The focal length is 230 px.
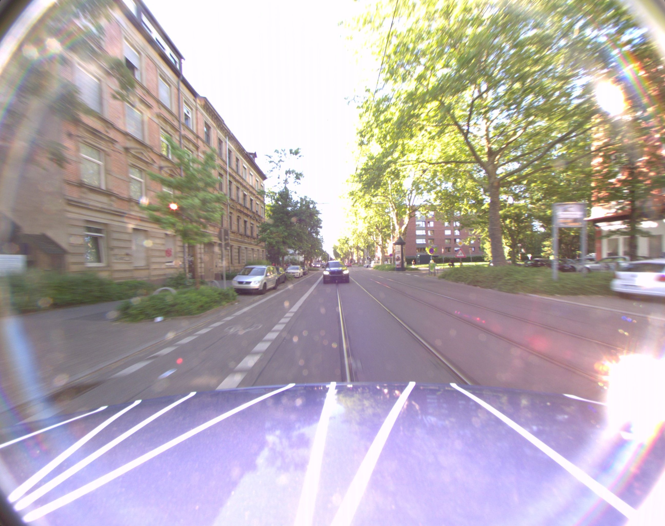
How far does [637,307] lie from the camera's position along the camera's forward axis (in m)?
7.61

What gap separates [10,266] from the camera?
7.76 metres

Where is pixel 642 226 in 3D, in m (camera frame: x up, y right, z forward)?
(2.84, 22.61, 17.10)

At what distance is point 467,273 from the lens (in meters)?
15.7

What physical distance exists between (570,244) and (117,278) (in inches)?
2658

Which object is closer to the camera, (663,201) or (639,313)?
(639,313)

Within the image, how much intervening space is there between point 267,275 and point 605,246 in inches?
1077

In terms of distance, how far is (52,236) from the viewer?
30.8 ft

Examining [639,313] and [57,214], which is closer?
[639,313]

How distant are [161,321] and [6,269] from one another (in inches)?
233

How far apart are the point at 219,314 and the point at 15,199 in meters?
9.71

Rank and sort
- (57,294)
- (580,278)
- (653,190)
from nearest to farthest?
1. (57,294)
2. (580,278)
3. (653,190)

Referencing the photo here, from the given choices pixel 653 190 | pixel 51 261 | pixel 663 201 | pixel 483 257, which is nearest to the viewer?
pixel 51 261

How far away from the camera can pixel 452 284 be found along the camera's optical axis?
15.2m

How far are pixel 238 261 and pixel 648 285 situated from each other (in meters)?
27.9

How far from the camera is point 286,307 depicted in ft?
30.1

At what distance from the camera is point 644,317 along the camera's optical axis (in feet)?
21.6

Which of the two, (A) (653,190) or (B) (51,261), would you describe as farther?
(A) (653,190)

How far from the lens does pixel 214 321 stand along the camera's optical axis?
7.55 m

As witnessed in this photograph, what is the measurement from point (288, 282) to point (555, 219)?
18.6 m

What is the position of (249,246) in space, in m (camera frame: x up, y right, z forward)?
(2.46, -10.61, 29.40)

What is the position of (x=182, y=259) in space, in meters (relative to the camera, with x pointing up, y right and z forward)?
(0.41, -10.69, 16.47)

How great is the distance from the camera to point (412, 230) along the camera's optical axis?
7980cm
